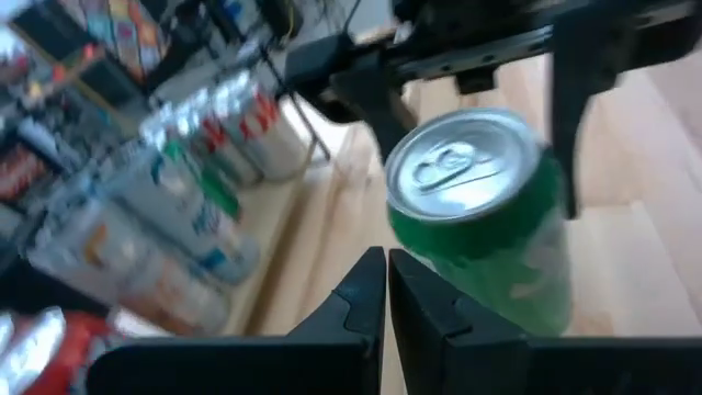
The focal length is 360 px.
Where along the depth axis is the spot at pixel (x=260, y=204), counting from the camera? Roughly is fine.
Answer:
roughly 439 millimeters
Distance to the spot at pixel (x=94, y=117) exceeds distance to the spot at pixel (x=434, y=241) by how much? Roughly is fine.
Answer:
roughly 3496 millimeters
In this image, which is closer: the spot at pixel (x=30, y=143) or the spot at pixel (x=454, y=24)?
Answer:
the spot at pixel (x=454, y=24)
distance from camera to the spot at pixel (x=233, y=272)? Roughly is fine.
Answer:
roughly 348 millimeters
distance from the spot at pixel (x=260, y=204) to the spot at pixel (x=94, y=117)? Roughly is fine.
Answer:
roughly 4162 millimeters
